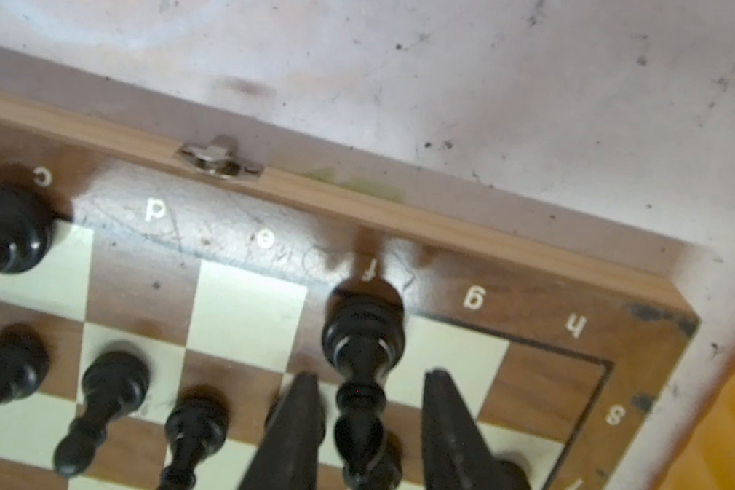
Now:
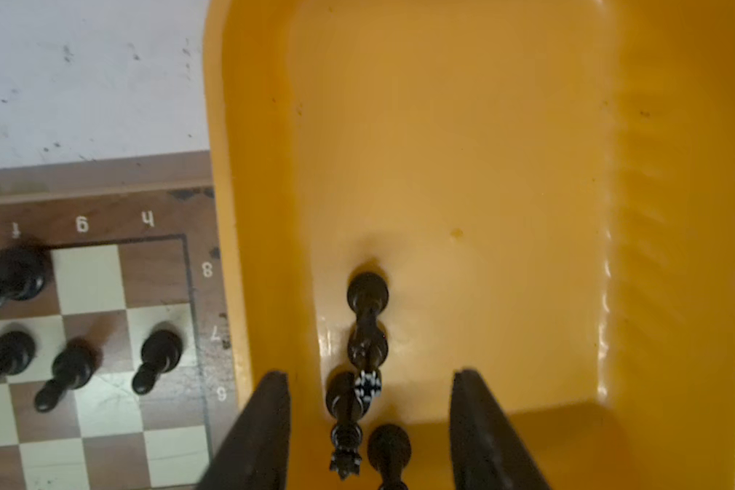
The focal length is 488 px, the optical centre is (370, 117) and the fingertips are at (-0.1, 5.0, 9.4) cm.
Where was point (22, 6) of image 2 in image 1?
out of view
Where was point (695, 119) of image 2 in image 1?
out of view
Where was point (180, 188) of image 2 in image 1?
[650, 303]
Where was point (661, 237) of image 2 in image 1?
out of view
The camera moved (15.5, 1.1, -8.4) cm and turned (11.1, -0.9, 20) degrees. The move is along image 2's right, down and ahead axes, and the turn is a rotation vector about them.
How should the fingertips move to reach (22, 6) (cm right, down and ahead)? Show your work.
Same point in image 1: out of view, so can't triangulate
Depth ≈ 19.4 cm
Right of the camera ≈ -13.8 cm
Down from the camera ≈ -4.1 cm
Offset = (right, down, depth) − fingertips = (-13.8, -4.1, 19.4) − (-0.1, 5.0, 9.4) = (-13.7, -9.1, 10.0) cm
Between the fingers? no
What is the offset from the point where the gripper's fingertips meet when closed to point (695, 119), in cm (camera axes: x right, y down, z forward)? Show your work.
Same point in image 1: out of view, so can't triangulate
Depth ≈ 16.7 cm
Right of the camera = (x − centre x) × depth ÷ focal length = (695 − 370) × 16.7 ÷ 488 = 11.1 cm
Down from the camera = (y − centre y) × depth ÷ focal length = (119 − 117) × 16.7 ÷ 488 = 0.1 cm
Offset = (right, down, depth) − fingertips = (11.1, 0.1, 16.7) − (-0.1, 5.0, 9.4) = (11.2, -4.9, 7.3) cm
Between the fingers? no
